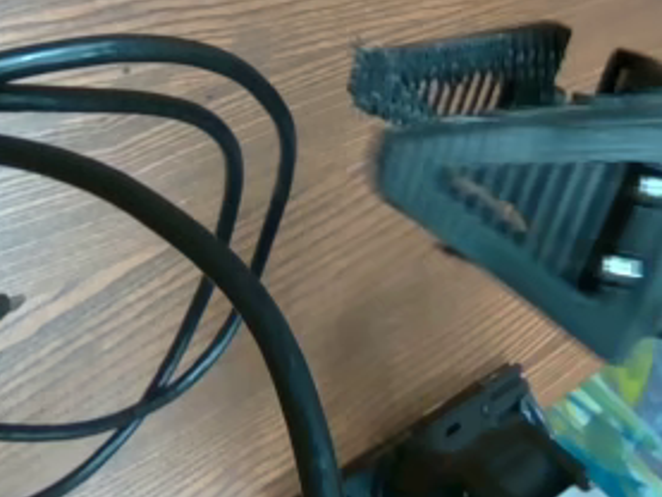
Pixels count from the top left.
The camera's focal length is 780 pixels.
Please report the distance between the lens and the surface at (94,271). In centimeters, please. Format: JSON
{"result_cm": 49.9}
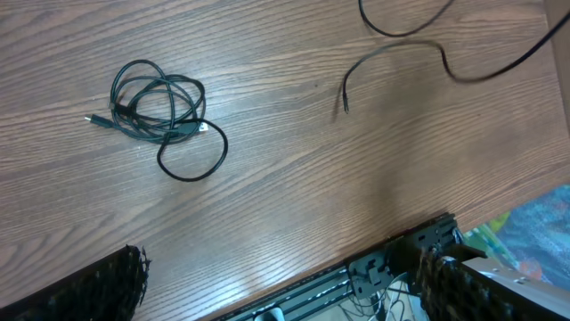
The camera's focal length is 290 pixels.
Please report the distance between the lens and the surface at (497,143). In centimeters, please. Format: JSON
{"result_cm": 62.0}
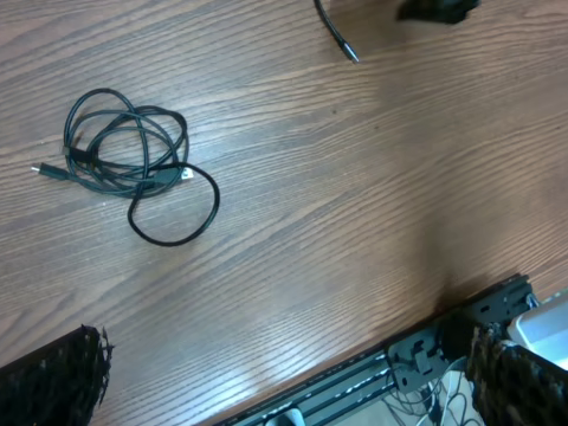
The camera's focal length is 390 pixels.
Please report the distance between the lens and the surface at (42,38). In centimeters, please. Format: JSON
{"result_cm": 40.8}
